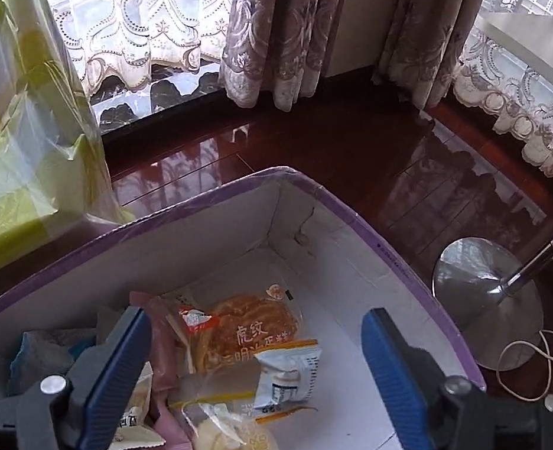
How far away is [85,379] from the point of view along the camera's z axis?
75 millimetres

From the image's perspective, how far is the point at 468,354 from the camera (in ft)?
0.729

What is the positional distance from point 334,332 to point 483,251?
907 mm

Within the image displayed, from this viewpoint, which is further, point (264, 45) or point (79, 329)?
point (264, 45)

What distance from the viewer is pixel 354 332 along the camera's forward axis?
331 mm

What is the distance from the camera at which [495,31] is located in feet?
1.111

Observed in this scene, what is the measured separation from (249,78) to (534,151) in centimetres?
113.6

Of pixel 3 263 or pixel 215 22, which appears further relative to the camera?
pixel 215 22

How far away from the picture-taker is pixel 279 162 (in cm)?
120.7

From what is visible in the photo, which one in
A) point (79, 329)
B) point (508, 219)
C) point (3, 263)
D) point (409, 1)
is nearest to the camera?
point (3, 263)

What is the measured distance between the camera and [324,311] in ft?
1.153

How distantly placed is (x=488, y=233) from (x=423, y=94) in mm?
598

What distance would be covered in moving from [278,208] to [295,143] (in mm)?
989

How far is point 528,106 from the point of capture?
1.118m

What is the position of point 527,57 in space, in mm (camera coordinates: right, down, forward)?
(304, -197, 323)

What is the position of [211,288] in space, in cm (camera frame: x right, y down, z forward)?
(-6.3, 6.1, 34.3)

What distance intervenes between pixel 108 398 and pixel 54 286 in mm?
188

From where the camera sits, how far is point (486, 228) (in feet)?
4.057

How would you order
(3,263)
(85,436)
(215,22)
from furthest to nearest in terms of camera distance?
(215,22) → (3,263) → (85,436)

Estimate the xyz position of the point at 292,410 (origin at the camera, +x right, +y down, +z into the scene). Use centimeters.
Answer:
(1.5, 15.8, 28.2)

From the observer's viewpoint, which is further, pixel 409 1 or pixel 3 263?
pixel 409 1

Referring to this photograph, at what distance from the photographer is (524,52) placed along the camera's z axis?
1.061 ft

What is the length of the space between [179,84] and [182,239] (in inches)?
41.86
